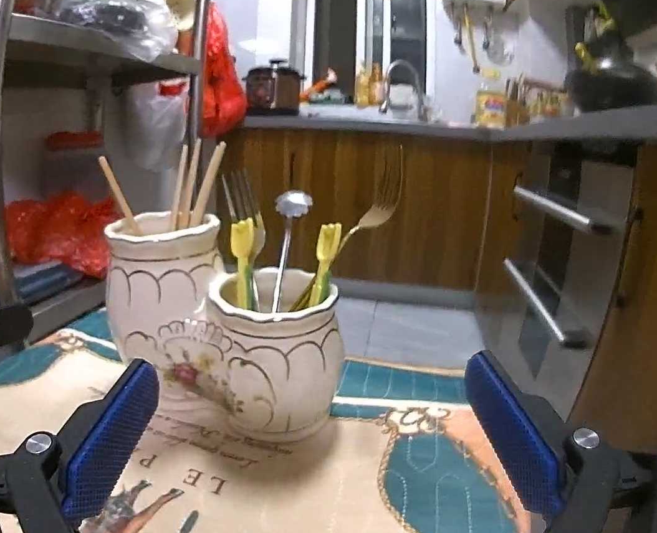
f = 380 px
distance from camera to the taller jar located at [161, 291]: 0.217m
the oven handle located at [556, 210] distance from lens: 0.654m
camera proximity the spot at pixel [346, 361] vs the spot at pixel [17, 197]: The spot at pixel [346, 361]
the spot at pixel [258, 467] distance to camera: 0.211m
